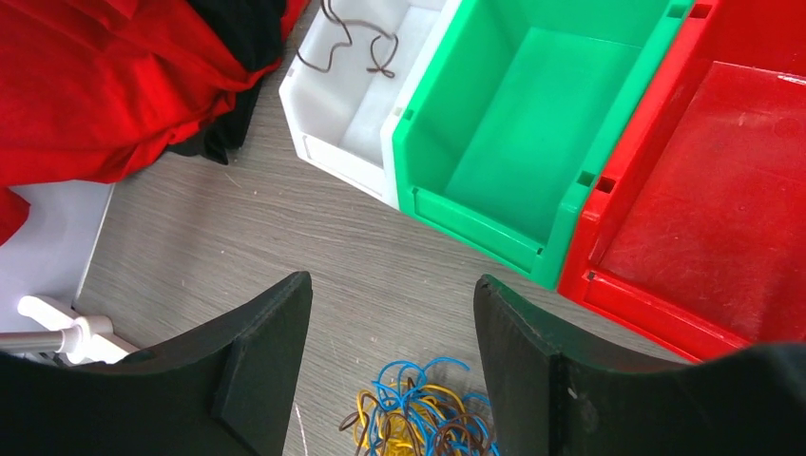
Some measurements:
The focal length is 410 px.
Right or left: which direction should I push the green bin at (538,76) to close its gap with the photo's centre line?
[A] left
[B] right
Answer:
[A] left
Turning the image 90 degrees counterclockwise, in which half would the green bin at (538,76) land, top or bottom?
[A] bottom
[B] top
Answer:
[B] top
